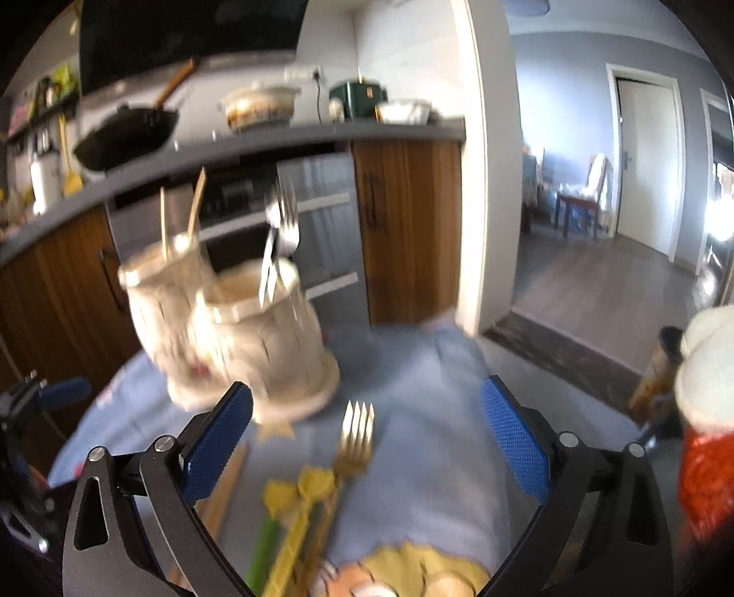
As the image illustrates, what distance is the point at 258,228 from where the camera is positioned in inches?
22.96

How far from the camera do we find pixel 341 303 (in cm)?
79.8

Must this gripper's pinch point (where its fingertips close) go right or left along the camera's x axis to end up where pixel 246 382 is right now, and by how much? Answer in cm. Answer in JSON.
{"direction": "left", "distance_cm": 8.7}

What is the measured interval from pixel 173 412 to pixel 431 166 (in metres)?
0.892

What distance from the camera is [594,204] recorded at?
6.339ft

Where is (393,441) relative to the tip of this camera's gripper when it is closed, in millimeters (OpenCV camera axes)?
(19, 70, 72)

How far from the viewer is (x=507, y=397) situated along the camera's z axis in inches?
3.52

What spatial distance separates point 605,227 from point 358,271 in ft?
9.531

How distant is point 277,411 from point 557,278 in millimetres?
1821

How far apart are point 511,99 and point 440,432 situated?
3.688 ft

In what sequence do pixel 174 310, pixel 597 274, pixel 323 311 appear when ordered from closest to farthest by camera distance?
pixel 174 310, pixel 323 311, pixel 597 274

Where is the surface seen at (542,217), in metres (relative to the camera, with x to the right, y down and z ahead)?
(1.997, -0.982, 2.665)

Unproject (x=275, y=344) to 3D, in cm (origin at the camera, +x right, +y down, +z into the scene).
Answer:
(-6.1, 2.7, 18.0)

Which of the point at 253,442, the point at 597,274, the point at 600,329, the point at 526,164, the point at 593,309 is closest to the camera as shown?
the point at 253,442

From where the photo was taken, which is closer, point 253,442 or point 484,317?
point 253,442

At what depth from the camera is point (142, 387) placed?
0.248 metres

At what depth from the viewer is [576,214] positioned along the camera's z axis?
7.494 ft

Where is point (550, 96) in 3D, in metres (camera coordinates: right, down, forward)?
(2.088, -2.358, 2.043)

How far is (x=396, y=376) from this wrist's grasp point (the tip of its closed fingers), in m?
0.137

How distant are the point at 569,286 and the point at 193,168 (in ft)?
6.098

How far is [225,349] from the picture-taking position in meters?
0.176

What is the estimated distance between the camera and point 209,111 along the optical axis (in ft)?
2.599

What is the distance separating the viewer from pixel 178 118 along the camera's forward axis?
1.800 ft

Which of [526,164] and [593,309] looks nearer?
[593,309]

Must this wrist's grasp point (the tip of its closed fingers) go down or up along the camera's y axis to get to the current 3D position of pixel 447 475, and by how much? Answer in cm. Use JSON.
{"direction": "down", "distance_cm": 8.5}

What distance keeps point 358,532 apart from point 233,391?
0.130 metres
